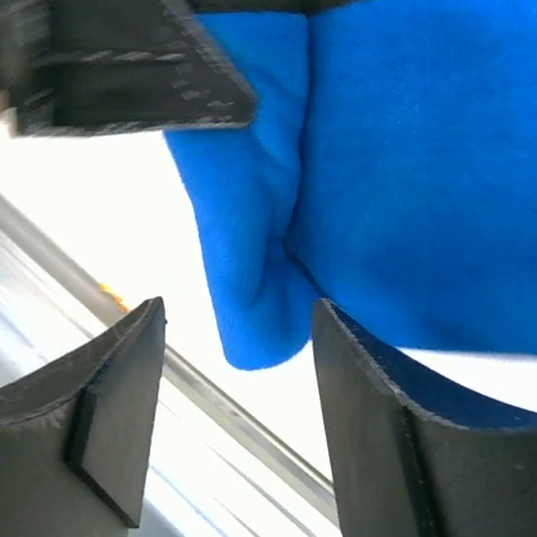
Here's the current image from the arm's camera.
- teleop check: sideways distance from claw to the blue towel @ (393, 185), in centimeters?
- 6 cm right.
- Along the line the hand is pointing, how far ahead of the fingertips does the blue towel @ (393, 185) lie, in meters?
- 0.06 m.
